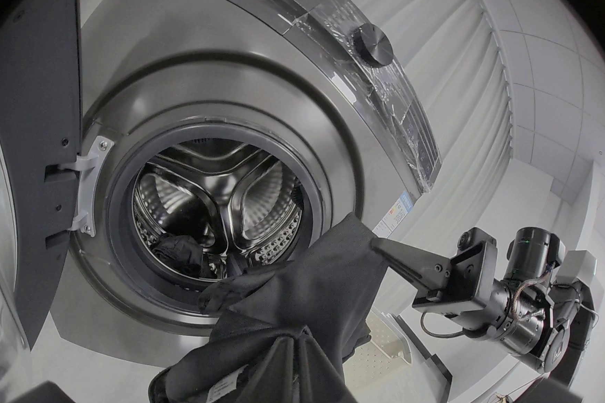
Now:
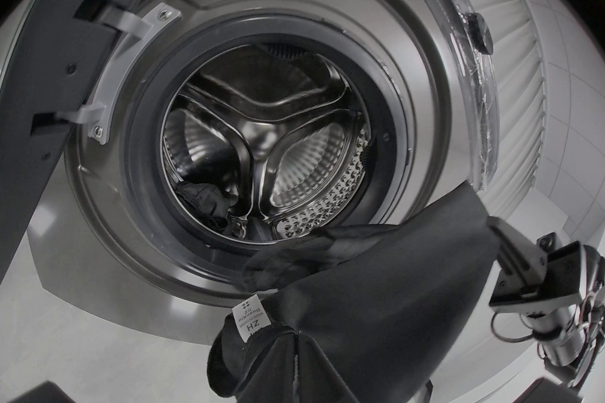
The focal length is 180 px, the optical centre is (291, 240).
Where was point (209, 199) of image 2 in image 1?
[185, 248]
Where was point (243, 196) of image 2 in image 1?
[218, 236]
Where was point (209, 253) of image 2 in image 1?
[188, 295]
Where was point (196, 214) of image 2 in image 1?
[173, 265]
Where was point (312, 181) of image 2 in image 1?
[276, 213]
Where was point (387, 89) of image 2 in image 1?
[277, 151]
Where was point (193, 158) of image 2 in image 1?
[169, 211]
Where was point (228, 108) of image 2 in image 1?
[188, 168]
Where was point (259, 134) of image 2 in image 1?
[219, 182]
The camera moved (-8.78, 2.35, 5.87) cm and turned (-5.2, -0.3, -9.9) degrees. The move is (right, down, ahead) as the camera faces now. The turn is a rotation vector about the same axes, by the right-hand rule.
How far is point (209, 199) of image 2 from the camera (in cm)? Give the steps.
Same point in image 1: (185, 248)
Lens distortion: too large to triangulate
Estimated depth ≈ 34.0 cm
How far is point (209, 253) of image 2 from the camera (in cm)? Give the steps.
Same point in image 1: (188, 295)
Lens distortion: too large to triangulate
Estimated depth ≈ 25.6 cm
